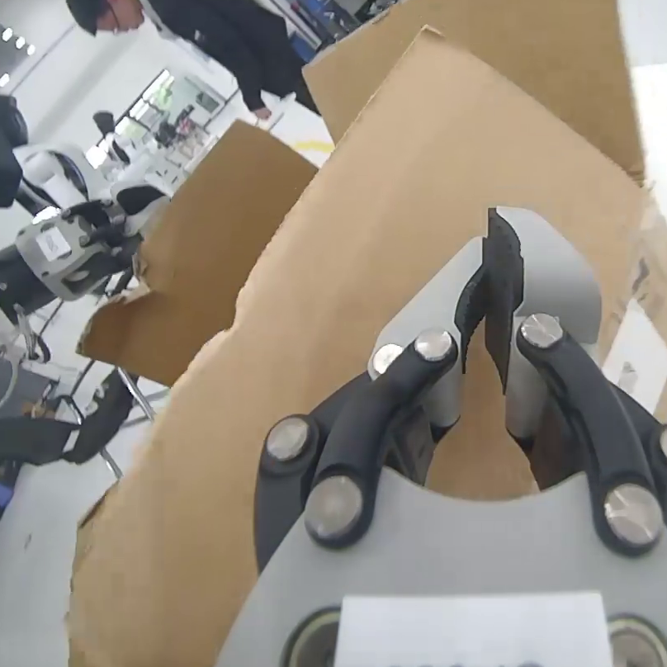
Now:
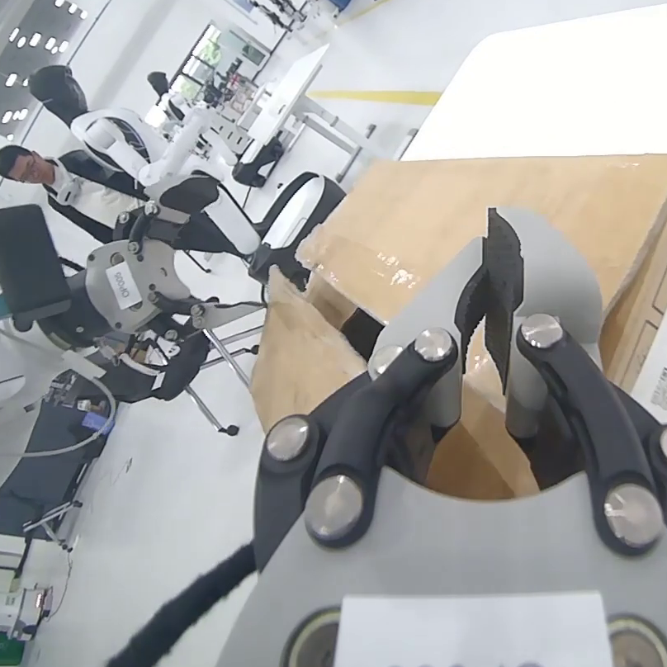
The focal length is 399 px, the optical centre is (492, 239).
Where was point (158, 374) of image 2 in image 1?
[71, 432]
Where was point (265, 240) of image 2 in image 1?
hidden
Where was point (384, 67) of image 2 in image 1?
hidden
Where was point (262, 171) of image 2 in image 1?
hidden
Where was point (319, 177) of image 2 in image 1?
hidden
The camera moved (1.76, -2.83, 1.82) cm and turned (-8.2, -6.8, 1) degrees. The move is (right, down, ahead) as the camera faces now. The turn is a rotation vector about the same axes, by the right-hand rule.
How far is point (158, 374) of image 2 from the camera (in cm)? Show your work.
Same point in image 1: (71, 432)
Lens distortion: too large to triangulate
Estimated depth ≈ 175.3 cm
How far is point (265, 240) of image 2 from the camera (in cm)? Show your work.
Same point in image 1: hidden, so can't triangulate
Estimated depth ≈ 212.9 cm
